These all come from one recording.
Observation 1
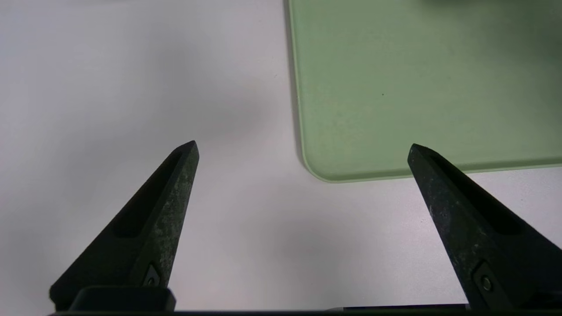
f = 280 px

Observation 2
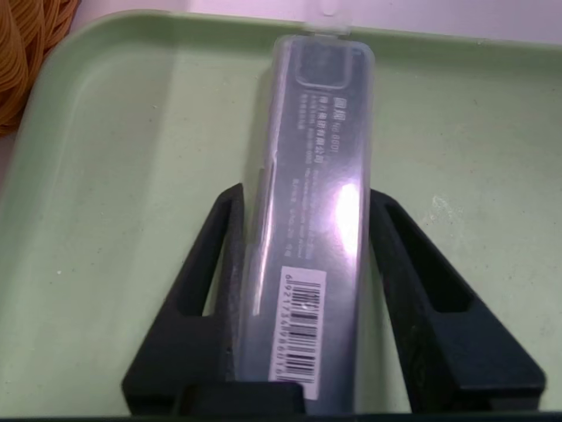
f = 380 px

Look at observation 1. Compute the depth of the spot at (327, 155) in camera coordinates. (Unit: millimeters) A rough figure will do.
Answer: 304 millimetres.
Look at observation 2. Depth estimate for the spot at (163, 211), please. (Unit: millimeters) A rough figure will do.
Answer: 128 millimetres.
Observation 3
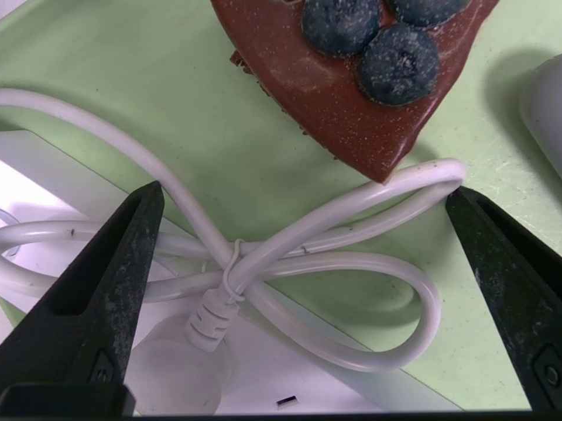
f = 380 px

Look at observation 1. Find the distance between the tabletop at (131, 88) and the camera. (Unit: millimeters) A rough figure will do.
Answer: 323 millimetres.
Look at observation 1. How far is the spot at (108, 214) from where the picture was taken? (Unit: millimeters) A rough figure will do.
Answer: 333 millimetres.
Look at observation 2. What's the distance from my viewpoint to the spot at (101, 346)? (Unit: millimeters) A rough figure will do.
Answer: 114 millimetres.
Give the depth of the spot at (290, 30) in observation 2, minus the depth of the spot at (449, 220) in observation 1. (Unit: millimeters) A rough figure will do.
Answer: 47 millimetres.
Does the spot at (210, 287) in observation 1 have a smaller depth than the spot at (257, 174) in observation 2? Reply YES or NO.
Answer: NO.
